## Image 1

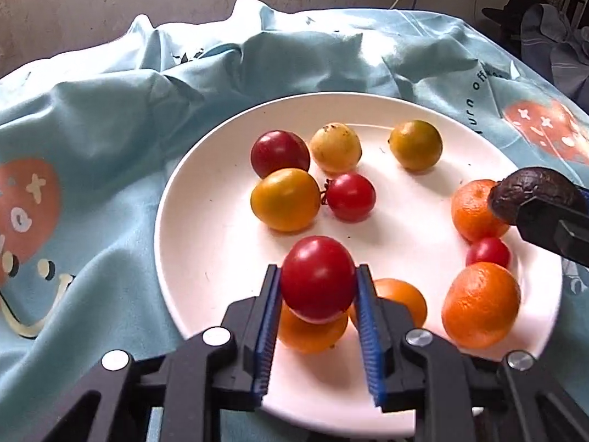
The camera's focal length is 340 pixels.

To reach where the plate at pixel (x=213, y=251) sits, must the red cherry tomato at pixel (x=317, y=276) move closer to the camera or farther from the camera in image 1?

Farther.

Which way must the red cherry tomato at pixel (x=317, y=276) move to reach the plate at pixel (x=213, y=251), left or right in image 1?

Left.

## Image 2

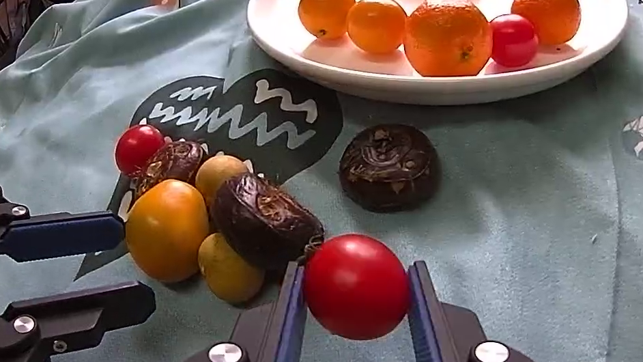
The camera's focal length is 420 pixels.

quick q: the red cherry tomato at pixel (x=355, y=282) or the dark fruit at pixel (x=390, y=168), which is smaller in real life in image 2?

The red cherry tomato.

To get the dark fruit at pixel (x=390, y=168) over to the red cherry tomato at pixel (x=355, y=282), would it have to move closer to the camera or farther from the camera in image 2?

Closer.

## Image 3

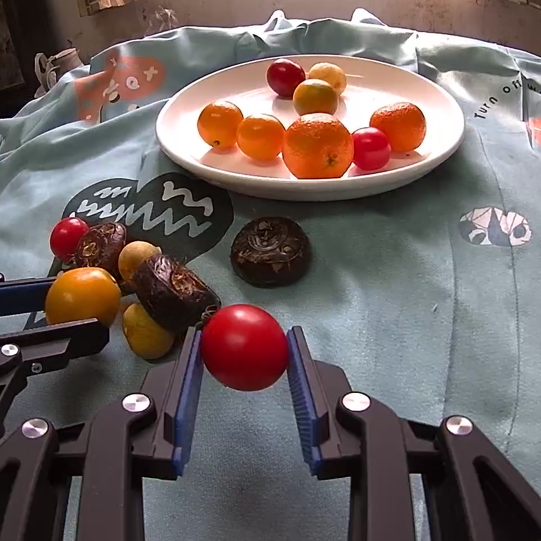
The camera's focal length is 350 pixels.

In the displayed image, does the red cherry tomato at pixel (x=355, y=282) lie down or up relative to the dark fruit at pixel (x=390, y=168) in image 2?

Down.

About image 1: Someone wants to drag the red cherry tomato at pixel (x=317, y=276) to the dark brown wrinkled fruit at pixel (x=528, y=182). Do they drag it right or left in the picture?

Right.

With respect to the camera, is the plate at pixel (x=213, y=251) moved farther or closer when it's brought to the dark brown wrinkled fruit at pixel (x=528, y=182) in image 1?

Closer.

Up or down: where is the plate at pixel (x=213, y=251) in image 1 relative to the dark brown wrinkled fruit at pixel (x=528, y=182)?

Down.

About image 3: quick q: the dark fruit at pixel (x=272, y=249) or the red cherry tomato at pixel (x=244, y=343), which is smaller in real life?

The red cherry tomato.

